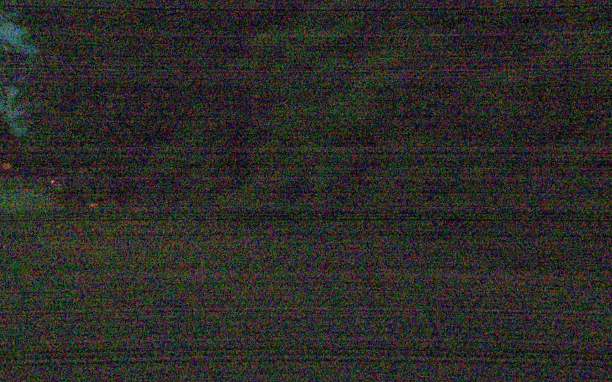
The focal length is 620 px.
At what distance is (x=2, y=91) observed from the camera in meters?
21.5

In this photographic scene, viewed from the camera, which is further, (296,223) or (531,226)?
(296,223)

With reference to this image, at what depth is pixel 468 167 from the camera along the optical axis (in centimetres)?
751

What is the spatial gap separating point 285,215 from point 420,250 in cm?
319

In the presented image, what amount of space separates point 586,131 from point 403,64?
2.28 meters

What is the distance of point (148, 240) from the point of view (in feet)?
35.6

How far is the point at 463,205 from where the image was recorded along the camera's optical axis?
24.2 feet

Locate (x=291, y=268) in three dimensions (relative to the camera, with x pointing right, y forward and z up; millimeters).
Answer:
(-187, 8169, -972)

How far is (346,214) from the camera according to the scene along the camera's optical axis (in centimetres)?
936

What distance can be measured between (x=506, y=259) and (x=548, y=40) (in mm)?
2450

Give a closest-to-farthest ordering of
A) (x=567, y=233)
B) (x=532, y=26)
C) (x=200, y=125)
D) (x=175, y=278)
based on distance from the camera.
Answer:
(x=567, y=233), (x=532, y=26), (x=175, y=278), (x=200, y=125)

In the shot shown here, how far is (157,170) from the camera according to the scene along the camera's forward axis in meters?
12.2

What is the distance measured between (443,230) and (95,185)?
9.19m

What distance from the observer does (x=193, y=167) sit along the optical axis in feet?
44.8

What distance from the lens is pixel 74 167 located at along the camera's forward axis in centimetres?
1646

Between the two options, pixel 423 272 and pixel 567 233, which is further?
pixel 423 272

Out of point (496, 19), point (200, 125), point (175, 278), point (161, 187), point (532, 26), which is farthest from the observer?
point (161, 187)

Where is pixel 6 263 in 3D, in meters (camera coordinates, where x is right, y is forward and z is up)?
(-5.68, 11.70, -1.32)

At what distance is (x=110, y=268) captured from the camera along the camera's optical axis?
10.1 metres

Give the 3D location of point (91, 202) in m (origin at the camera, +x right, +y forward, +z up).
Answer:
(-5.23, 15.06, -0.27)

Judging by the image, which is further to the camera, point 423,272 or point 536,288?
point 423,272

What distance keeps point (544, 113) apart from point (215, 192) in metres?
6.66

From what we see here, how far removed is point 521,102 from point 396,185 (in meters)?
1.83
